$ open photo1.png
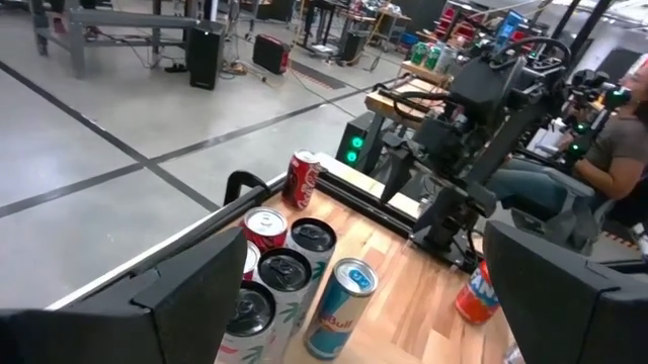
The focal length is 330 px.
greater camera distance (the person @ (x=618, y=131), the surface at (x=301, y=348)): The person @ (x=618, y=131).
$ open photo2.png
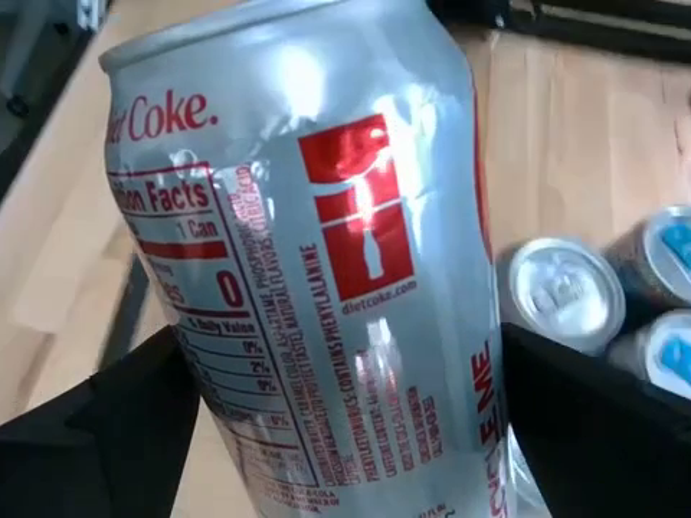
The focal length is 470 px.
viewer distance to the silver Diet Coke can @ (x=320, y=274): 0.2 feet.
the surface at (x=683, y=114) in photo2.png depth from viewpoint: 1.7 feet.
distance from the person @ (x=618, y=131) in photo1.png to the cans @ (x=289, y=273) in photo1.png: 6.1 feet.
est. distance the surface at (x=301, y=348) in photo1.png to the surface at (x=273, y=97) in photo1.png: 12.2 feet.
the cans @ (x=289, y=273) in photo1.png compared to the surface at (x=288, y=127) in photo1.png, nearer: The cans @ (x=289, y=273) in photo1.png.
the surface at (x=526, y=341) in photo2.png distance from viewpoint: 0.3 feet.
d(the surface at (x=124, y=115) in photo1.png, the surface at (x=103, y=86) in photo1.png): 2.0 feet.
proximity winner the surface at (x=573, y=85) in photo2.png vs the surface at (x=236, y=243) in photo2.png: The surface at (x=236, y=243) in photo2.png.
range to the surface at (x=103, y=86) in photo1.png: 9.6 feet.
